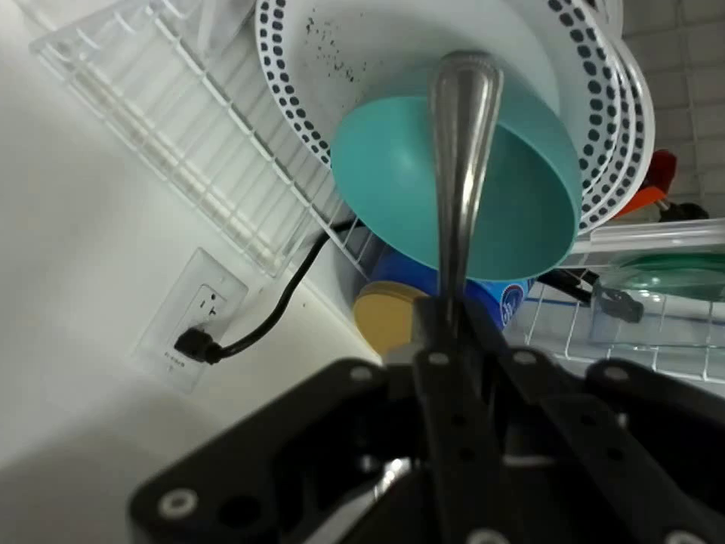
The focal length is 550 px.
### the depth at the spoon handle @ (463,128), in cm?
Roughly 16.5 centimetres from the viewpoint.

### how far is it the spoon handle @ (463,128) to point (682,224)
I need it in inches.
That's roughly 13.4 inches.

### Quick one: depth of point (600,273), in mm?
611 millimetres.

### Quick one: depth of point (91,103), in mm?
Approximately 420 millimetres.

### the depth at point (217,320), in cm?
53.6 centimetres.

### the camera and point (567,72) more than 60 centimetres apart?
No

